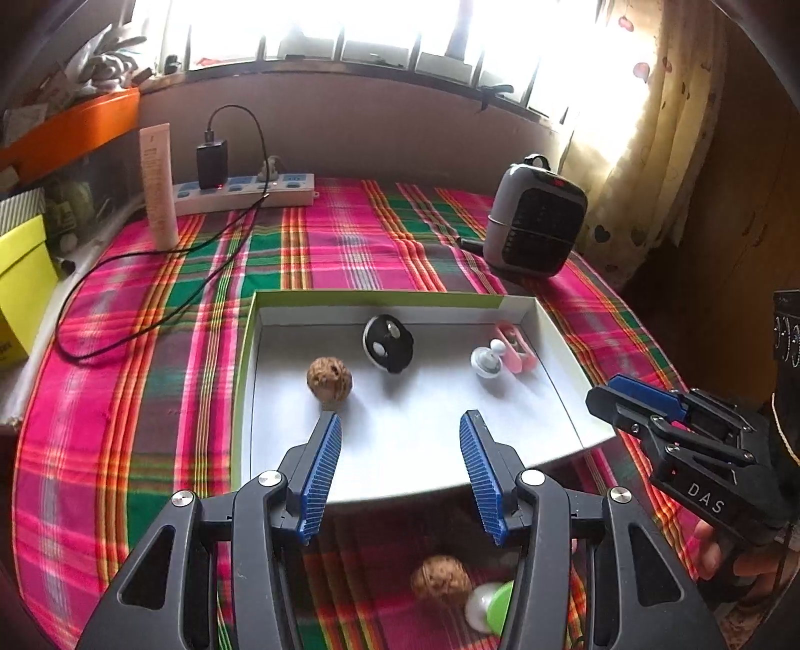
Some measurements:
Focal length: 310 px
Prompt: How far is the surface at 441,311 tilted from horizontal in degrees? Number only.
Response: 85

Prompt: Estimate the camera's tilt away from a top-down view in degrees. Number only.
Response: 47

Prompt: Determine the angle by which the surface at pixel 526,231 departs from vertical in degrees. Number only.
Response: 6

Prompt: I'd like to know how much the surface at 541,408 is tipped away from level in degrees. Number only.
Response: 1

